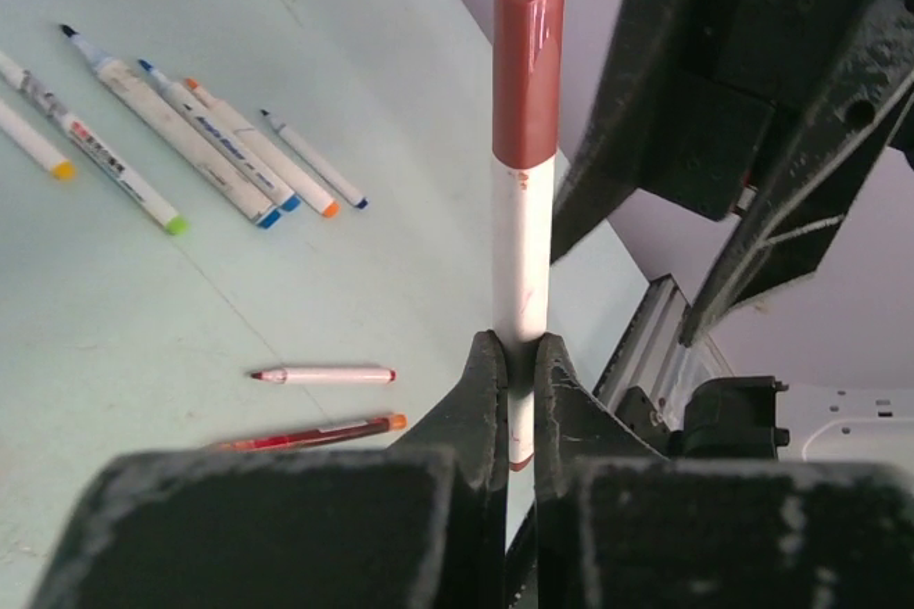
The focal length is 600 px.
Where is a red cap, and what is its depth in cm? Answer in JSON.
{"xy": [527, 4], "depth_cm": 9.6}
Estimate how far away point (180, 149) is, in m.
0.323
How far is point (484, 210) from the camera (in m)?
0.519
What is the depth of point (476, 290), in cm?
46.9
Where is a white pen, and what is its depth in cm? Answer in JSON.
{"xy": [294, 140], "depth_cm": 38.6}
